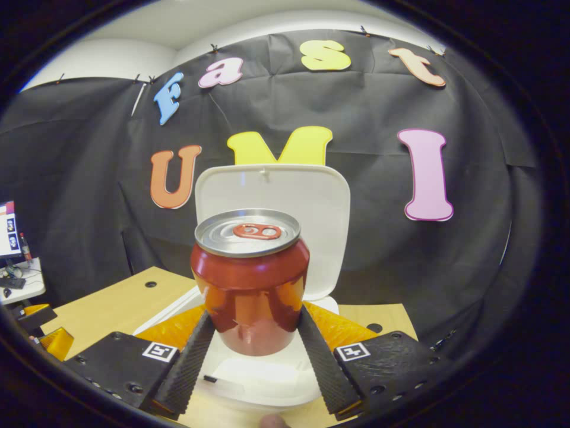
Q1. quick q: the point at x=246, y=97 farther from cam than the point at x=392, y=120?
A1. yes

Q2. Is the point at x=299, y=165 or the point at x=250, y=79 the nearer one?
A2. point at x=299, y=165

Q3. distance camera the point at x=366, y=139
Use cm. Leave out the unit.
A3. 47.2

Q4. How much farther than the point at x=203, y=176 is the point at x=218, y=117 from the camera, in cm? Leave out the unit.
A4. 38.6

Q5. Compute the norm of the vector from the point at x=203, y=176 to the point at x=218, y=117. Use cm. Leave out the unit.
A5. 55.0

